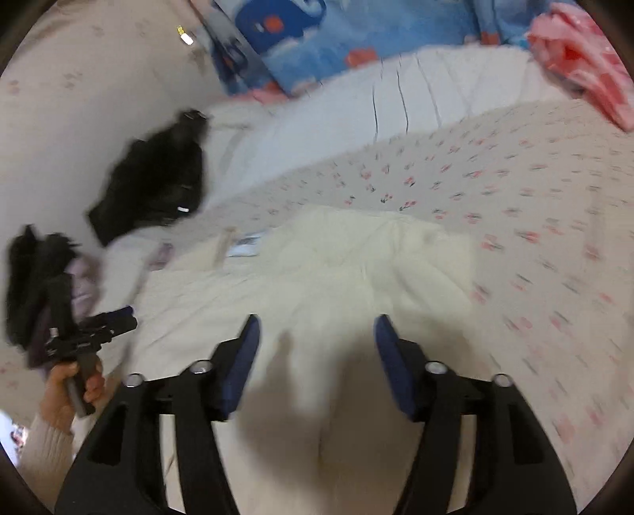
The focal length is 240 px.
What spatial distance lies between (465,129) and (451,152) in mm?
69

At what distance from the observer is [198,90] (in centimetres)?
83.2

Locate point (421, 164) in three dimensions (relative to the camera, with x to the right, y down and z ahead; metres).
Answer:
(0.138, -0.122, 0.278)

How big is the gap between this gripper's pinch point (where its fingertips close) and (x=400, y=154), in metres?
0.29

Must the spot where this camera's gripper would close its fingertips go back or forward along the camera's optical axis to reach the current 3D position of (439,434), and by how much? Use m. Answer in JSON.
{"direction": "back", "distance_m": 0.082}

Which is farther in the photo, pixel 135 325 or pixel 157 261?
pixel 157 261

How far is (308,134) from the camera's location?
0.47 metres

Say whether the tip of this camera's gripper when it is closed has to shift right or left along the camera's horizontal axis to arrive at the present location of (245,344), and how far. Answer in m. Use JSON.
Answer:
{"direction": "left", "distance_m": 0.032}

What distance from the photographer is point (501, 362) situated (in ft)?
0.39

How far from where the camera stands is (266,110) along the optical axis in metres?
0.63

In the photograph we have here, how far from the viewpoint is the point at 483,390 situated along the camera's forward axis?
0.211 ft

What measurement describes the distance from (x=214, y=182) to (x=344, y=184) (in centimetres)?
38.6

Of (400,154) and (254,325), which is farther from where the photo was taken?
(400,154)

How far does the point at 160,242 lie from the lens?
1.668 feet

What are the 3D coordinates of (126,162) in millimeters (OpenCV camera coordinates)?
(-556, -283, 518)

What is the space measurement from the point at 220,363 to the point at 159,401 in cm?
3.0

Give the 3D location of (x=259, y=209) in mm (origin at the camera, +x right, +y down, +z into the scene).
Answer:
(-98, -85, 415)

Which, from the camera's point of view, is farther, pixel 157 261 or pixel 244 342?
pixel 157 261

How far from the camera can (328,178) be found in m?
0.36

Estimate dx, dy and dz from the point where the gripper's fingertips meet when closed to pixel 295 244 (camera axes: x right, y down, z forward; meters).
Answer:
(-0.021, -0.050, 0.116)

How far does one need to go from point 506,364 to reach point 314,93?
0.71 meters

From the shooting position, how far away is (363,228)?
8.52 inches

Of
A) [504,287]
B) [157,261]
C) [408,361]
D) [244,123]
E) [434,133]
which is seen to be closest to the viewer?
[408,361]

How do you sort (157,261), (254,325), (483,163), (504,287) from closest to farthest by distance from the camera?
1. (254,325)
2. (504,287)
3. (483,163)
4. (157,261)

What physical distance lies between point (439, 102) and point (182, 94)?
1118 mm

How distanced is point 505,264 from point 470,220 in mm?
58

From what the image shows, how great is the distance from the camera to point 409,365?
0.266 feet
